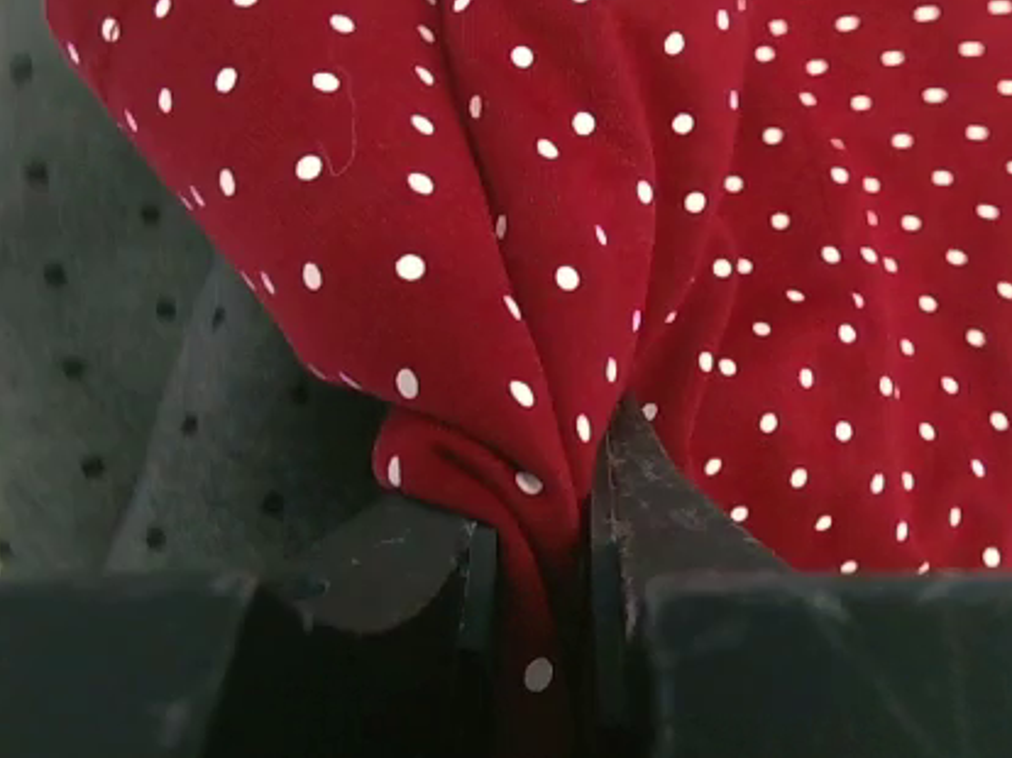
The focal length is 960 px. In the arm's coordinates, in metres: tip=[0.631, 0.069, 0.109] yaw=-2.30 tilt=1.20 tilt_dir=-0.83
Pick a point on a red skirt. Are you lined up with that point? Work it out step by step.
Red skirt: at (546, 138)
Spot straight below the gripper: (565, 401)
Offset right in the picture ~ -0.012 m
Offset up in the picture ~ 0.023 m
Picture right, in the arm's axes = (cos(yaw), sin(yaw)) = (cos(-2.30), sin(-2.30)) = (-0.666, -0.746)
Picture up, in the arm's axes = (-sin(yaw), cos(yaw)) = (0.746, -0.666)
Move = offset right * picture right + offset up * picture up = -0.012 * (-0.666, -0.746) + 0.023 * (0.746, -0.666) = (0.025, -0.006) m
Goal = tip + move = (0.631, 0.069) + (0.025, -0.006) = (0.656, 0.063) m
Length of the move = sqrt(0.025**2 + (-0.006)**2) = 0.026 m
Lined up (within 0.02 m)? 0.026 >= 0.02, so no
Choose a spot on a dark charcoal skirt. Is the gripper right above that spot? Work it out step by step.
Dark charcoal skirt: at (69, 309)
Spot straight below the gripper: (565, 401)
Offset right in the picture ~ -0.086 m
Offset up in the picture ~ 0.023 m
Picture right, in the arm's axes = (cos(yaw), sin(yaw)) = (cos(-2.30), sin(-2.30)) = (-0.666, -0.746)
Picture up, in the arm's axes = (-sin(yaw), cos(yaw)) = (0.746, -0.666)
Move = offset right * picture right + offset up * picture up = -0.086 * (-0.666, -0.746) + 0.023 * (0.746, -0.666) = (0.074, 0.049) m
Goal = tip + move = (0.631, 0.069) + (0.074, 0.049) = (0.705, 0.118) m
Length of the move = sqrt(0.074**2 + 0.049**2) = 0.089 m
Lined up (within 0.02 m)? 0.089 >= 0.02, so no
